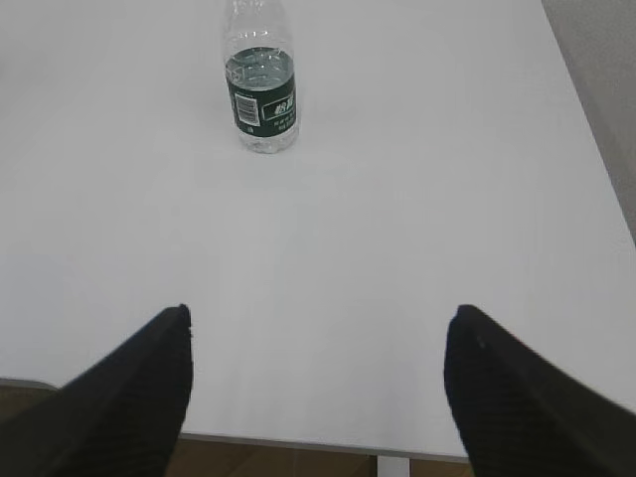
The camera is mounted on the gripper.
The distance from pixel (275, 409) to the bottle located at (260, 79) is 25.5 cm.
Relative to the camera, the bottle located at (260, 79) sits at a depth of 40.3 cm.
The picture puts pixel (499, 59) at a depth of 56.9 cm.
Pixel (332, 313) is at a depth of 36.9 cm.
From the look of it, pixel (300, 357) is 34.8 cm from the camera.
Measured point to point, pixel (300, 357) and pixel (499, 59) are 42.3 cm apart.
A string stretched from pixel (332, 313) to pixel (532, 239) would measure 18.4 cm.
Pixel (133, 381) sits 8.3 cm from the camera.
